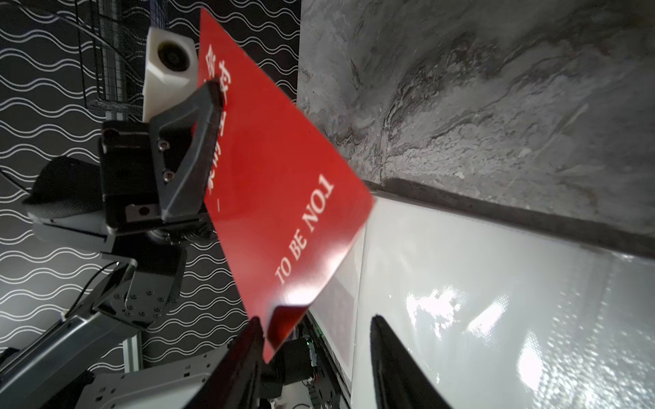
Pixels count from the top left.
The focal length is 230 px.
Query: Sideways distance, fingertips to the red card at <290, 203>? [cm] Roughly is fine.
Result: 1 left
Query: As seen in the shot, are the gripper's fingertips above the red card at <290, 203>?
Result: no
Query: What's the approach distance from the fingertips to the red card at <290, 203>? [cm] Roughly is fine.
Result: 1
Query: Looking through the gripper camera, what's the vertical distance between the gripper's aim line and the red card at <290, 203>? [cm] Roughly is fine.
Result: 5 up
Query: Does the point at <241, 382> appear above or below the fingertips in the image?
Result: below
